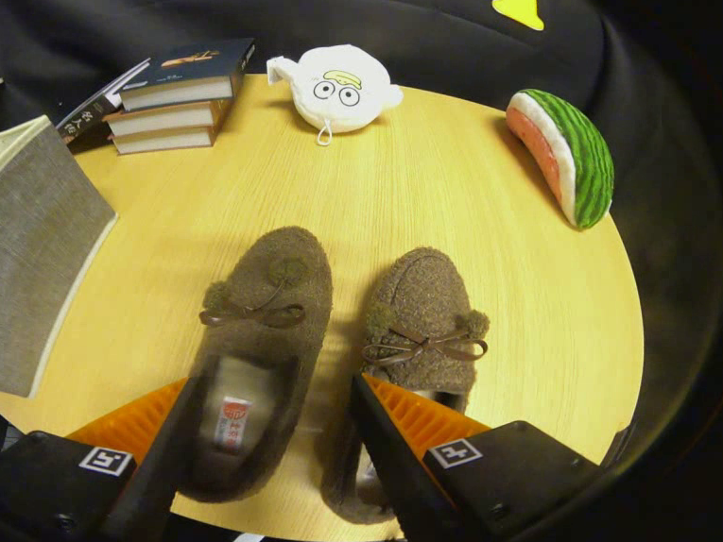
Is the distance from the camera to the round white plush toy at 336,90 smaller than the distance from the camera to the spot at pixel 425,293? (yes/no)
no
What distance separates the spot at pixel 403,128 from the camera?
43.2 cm
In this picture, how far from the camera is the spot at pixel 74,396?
17.1 cm
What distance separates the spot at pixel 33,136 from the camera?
11.8 cm
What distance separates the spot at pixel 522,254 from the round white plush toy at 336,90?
32.4 cm
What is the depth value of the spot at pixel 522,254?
32.5 cm
